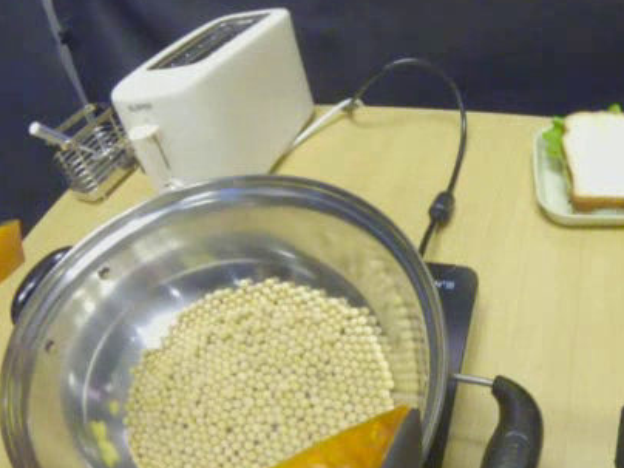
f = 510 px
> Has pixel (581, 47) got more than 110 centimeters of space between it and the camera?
No
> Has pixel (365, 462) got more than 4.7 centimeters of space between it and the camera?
Yes
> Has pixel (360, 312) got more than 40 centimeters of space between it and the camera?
No
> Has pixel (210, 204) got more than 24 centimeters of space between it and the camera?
Yes
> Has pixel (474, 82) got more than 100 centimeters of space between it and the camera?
No
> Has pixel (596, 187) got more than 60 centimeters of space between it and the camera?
No
